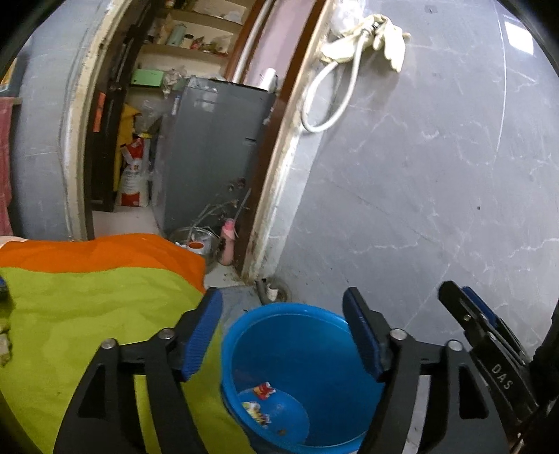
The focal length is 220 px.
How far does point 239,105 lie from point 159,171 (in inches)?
22.24

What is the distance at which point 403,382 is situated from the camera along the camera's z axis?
48 mm

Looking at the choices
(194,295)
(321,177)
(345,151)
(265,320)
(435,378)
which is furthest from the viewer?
(321,177)

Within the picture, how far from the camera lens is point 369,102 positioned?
0.566 m

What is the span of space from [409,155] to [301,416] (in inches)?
28.75

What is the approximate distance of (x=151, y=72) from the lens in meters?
0.997

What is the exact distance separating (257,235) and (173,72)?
147.8cm

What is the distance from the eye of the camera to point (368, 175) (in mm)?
604

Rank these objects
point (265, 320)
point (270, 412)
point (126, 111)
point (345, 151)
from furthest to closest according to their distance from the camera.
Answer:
point (126, 111) → point (345, 151) → point (270, 412) → point (265, 320)

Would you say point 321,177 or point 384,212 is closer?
point 384,212

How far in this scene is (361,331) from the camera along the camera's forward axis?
8.4cm

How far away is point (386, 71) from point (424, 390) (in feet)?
3.347

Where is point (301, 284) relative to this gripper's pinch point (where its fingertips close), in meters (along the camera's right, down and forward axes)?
(0.085, 0.169, 0.742)

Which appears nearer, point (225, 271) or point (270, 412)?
point (270, 412)

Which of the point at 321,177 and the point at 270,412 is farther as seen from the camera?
the point at 321,177

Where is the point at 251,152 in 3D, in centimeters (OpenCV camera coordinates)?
(-15.2, -43.0, 104.9)

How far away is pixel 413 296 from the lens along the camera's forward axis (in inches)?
19.33

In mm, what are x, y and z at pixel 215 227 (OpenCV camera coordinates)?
(-339, -44, 1069)

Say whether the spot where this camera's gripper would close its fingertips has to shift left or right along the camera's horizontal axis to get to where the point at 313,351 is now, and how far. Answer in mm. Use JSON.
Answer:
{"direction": "right", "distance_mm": 63}

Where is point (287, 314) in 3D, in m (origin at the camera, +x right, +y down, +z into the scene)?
(0.011, 0.135, 0.350)

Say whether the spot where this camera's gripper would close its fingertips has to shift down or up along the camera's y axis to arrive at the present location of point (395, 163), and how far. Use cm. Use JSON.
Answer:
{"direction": "up", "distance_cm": 24.0}

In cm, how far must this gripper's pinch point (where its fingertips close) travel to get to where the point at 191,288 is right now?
12.4

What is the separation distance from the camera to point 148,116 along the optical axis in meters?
1.107

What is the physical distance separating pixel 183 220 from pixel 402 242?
0.963m

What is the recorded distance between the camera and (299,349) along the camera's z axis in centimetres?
37.8

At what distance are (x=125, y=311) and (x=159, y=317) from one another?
0.032 metres

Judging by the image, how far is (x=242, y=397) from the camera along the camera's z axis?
38.3 cm
